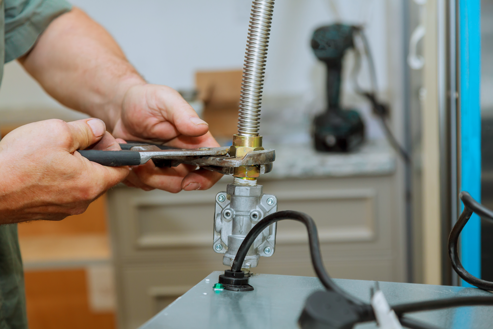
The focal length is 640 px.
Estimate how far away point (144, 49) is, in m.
1.63
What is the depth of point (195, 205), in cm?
128.9
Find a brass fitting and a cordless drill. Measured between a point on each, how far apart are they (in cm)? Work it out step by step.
Brass fitting: at (242, 151), depth ≈ 58.1 cm
Cordless drill: at (335, 117), depth ≈ 132.5 cm
Gap in the image plane ≈ 20.5 cm
Depth gap = 132.5 − 58.1 = 74.4 cm
Distance = √(gap in the image plane² + depth gap²) = √(20.5² + 74.4²) = 77.2 cm
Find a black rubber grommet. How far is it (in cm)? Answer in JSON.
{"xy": [235, 281], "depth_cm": 53.1}
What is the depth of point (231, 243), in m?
0.56
